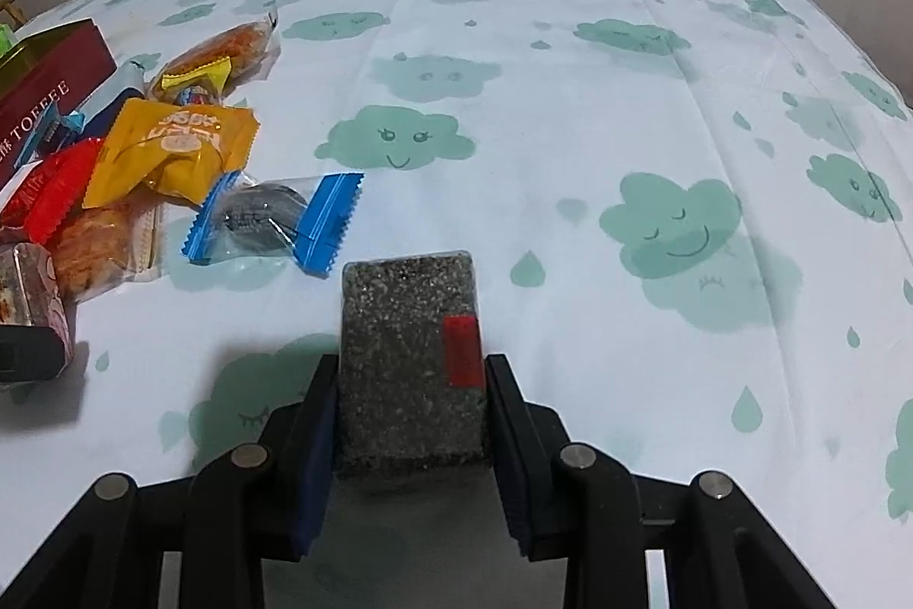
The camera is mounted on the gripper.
Operator: I need the width of the dark speckled block snack. Measure in centimeters. Round it. Spell it out.
Robot: three centimetres
Operator: What's the camera's distance to the dark speckled block snack? Measure in centimeters. Round it. Spell it out.
Robot: ten centimetres
Operator: Let me check the distance from the yellow packet at (163, 148) to the dark speckled block snack at (413, 406). Measure in centimeters. Round it. Spell it out.
Robot: fifteen centimetres
